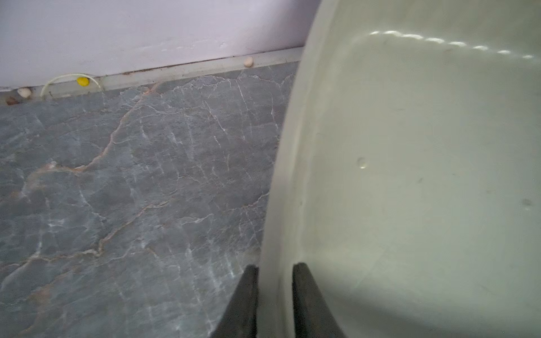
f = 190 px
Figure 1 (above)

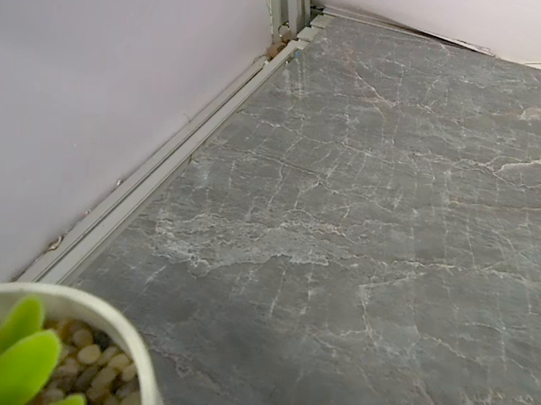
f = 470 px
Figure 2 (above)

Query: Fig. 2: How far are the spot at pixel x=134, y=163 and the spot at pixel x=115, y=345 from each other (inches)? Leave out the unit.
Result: 9.4
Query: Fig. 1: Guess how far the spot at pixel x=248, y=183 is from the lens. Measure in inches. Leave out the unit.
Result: 6.1
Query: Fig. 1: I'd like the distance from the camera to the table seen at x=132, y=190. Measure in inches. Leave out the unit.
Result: 6.1
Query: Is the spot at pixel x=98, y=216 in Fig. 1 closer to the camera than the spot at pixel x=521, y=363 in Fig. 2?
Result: yes
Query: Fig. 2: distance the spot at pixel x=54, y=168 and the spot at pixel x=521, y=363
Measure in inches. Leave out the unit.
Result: 11.0
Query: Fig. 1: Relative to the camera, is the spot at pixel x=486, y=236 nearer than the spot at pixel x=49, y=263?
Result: yes
